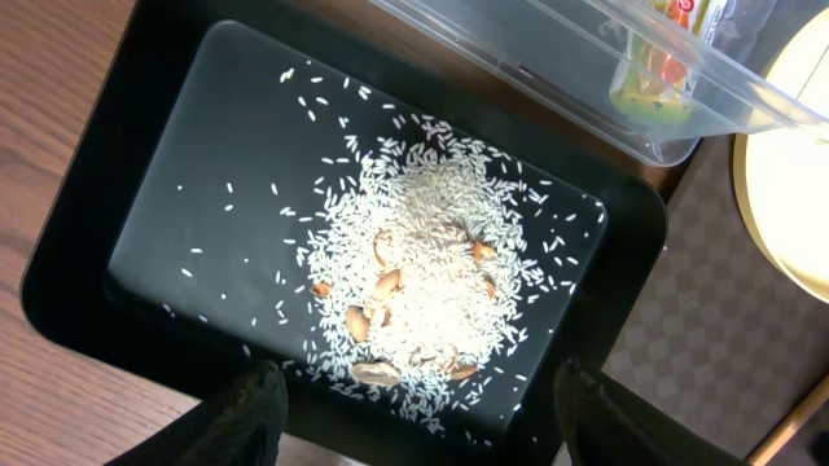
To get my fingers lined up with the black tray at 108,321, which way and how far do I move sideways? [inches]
About 6.4in to the left.

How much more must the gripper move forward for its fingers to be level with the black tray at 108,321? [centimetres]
Still 10.5cm.

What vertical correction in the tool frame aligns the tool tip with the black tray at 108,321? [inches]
Move the gripper 2.6in down.

